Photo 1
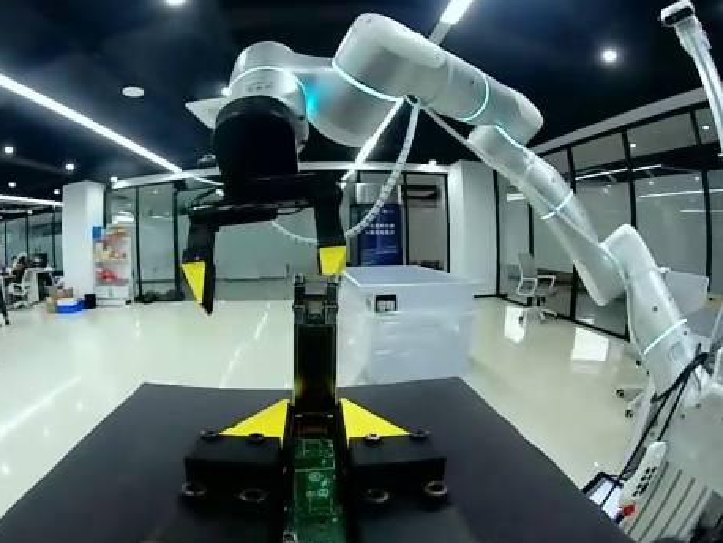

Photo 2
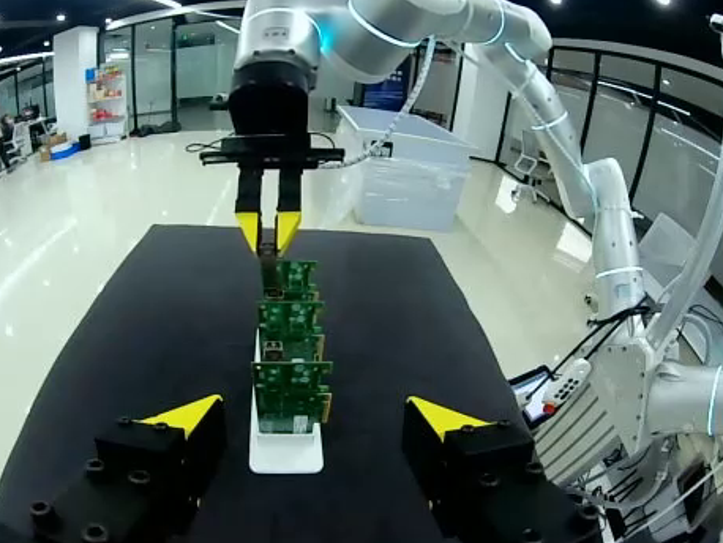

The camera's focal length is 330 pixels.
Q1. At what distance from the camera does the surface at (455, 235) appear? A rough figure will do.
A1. approx. 2.7 metres

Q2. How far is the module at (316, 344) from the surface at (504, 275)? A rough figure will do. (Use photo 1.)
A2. approx. 6.0 metres

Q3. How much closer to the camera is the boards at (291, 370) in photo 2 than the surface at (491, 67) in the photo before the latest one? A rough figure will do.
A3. 2.3 metres

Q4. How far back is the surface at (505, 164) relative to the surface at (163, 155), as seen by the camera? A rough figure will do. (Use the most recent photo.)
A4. approx. 1.6 metres

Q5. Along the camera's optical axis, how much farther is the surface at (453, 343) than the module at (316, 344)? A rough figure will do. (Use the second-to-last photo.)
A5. approx. 2.3 metres

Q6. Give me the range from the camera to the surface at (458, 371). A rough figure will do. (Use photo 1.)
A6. approx. 2.5 metres

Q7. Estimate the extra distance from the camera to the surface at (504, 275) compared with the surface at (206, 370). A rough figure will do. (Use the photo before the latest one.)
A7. approx. 3.1 metres

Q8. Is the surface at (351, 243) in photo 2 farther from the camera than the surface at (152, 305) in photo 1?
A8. no

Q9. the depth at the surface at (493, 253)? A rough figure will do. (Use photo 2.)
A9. approx. 2.5 metres

